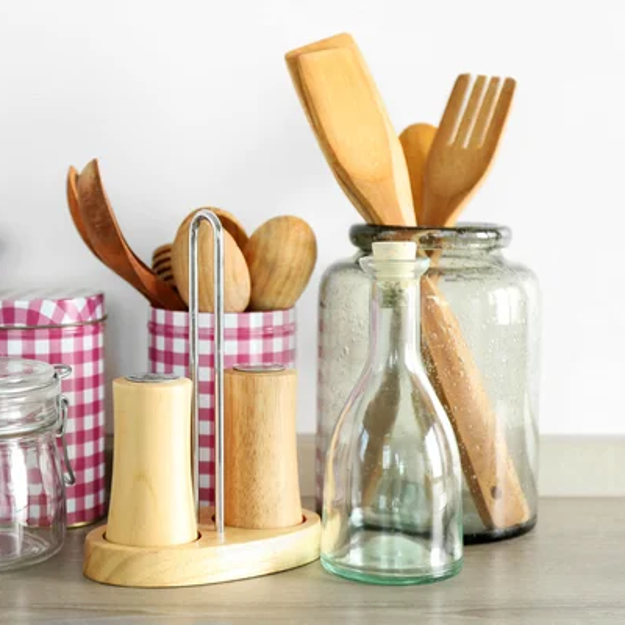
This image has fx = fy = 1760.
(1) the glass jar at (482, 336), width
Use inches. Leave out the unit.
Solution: 5.7
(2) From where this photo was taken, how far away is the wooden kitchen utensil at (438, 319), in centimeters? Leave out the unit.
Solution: 101.9
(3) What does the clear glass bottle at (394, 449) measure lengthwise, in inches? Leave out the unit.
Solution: 7.4
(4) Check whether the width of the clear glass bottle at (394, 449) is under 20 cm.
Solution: Yes.
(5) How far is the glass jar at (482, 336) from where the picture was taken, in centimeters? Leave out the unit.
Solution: 104.0
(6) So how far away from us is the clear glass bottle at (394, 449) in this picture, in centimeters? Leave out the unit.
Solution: 97.5
